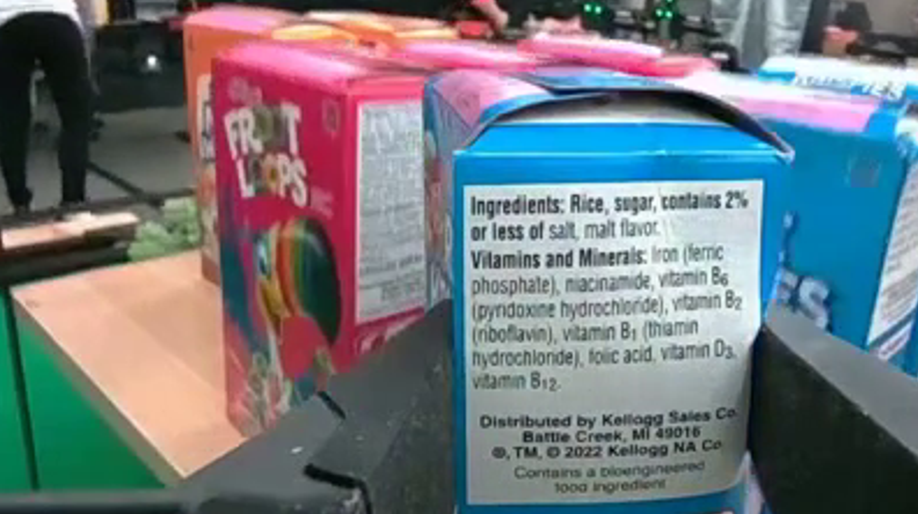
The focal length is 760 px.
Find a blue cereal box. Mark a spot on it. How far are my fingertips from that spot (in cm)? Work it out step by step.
Where the fingertips would meet: at (625, 344), depth ≈ 10.9 cm
Blue cereal box: at (613, 380), depth ≈ 8.7 cm
Ahead = object depth - fingertip depth = 8.7 - 10.9 = -2.2 cm
Right of the fingertips ≈ -0.3 cm
Down from the fingertips ≈ 0.1 cm
Straight-line distance = √(ahead² + right² + down²) = √((-2.2)² + (-0.3)² + 0.1²) = 2.2 cm
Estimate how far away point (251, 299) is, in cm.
21.0
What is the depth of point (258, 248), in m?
0.203
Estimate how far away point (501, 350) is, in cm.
8.5
